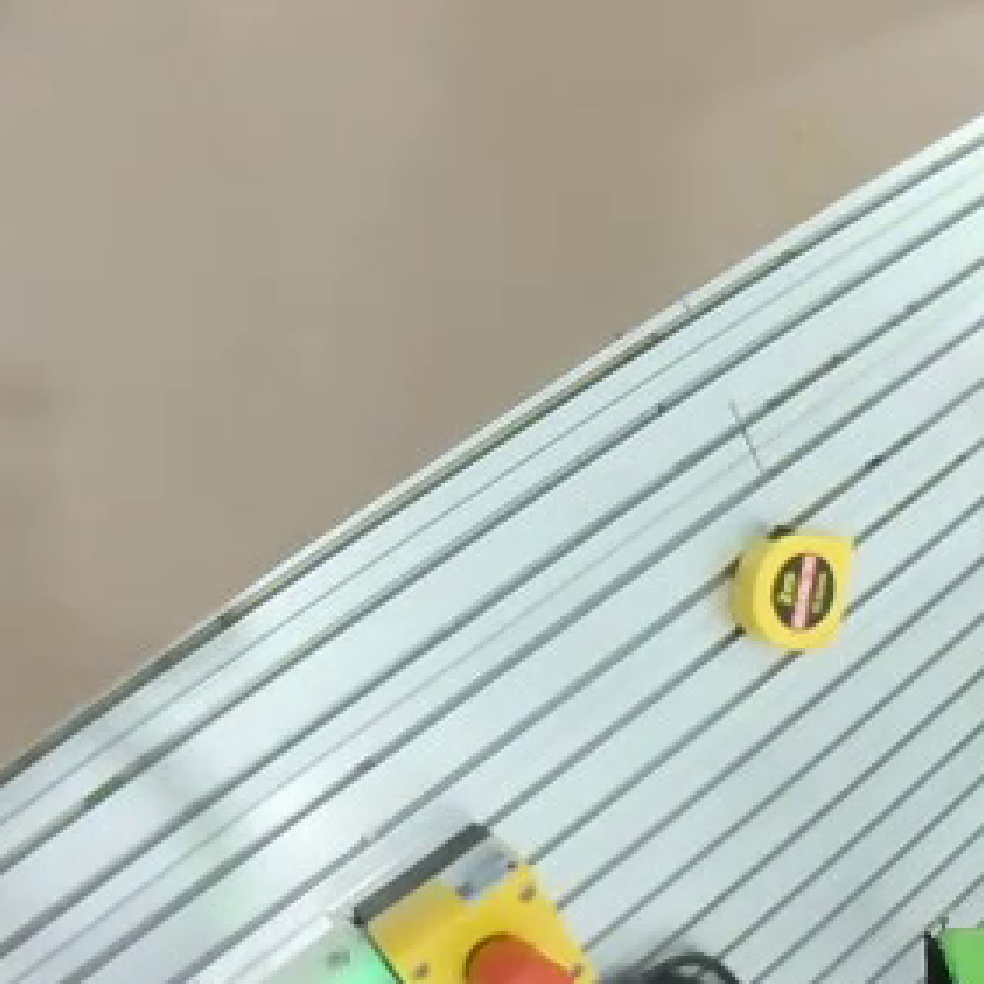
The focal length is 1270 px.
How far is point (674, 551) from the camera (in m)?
0.61
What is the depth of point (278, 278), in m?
0.37
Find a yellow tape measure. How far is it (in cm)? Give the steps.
Pixel: (793, 590)
Edges: (793, 530), (793, 653)
Size in the image = 653 - 530 = 123 px
True size ≈ 6.1 cm
Distance = focal length · true size / size in the image = 1270 · 6.1 / 123 = 63.0 cm
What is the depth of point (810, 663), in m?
0.66
